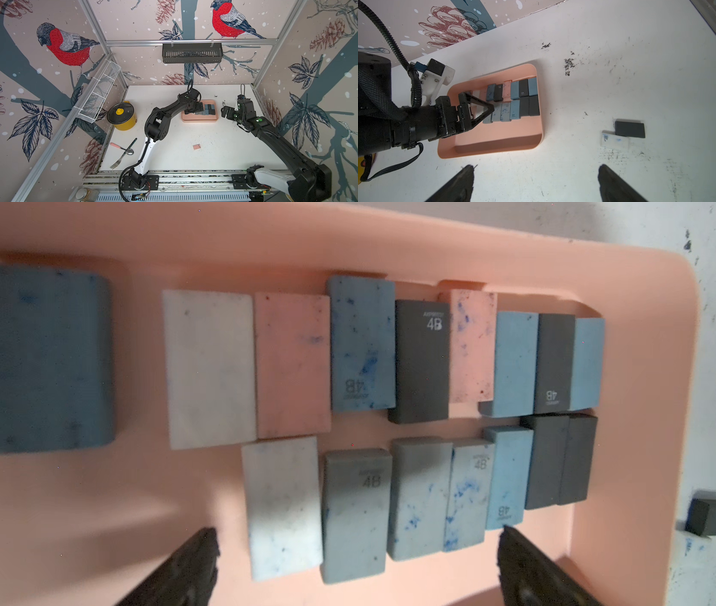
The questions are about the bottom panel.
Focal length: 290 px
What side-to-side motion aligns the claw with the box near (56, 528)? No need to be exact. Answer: Left: 92 millimeters
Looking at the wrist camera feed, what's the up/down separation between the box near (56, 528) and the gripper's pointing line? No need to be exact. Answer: Up: 10 millimeters
